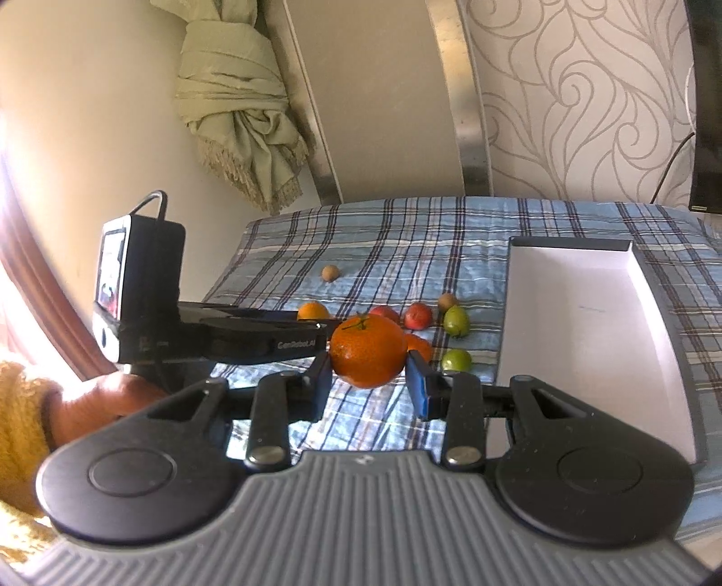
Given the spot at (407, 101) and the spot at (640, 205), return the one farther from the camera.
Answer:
the spot at (407, 101)
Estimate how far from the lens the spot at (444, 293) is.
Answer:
39.9 centimetres
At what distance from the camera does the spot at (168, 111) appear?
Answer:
53.3 centimetres
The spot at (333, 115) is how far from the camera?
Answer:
64.7 centimetres
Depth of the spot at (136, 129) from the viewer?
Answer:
48.1 centimetres
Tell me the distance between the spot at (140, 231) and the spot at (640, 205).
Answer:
65.8 centimetres
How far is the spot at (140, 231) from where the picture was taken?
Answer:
13.6 centimetres
